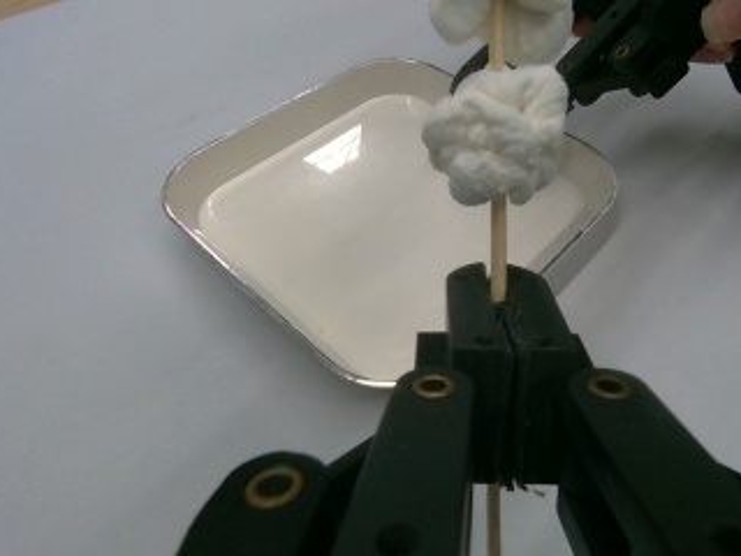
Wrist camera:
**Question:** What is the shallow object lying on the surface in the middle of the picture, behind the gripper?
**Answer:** A shallow tray with a metallic rim.

**Question:** Can I get the width of the fluffy white marshmallow at (499, 130)? Report lengths in centimeters.
**Answer:** 3 centimeters

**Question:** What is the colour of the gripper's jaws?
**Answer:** The gripper's jaws are black.

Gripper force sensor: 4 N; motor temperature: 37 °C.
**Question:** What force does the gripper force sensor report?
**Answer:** 4 N.

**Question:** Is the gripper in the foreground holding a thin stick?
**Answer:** Yes, the gripper is holding a thin stick between its jaws.

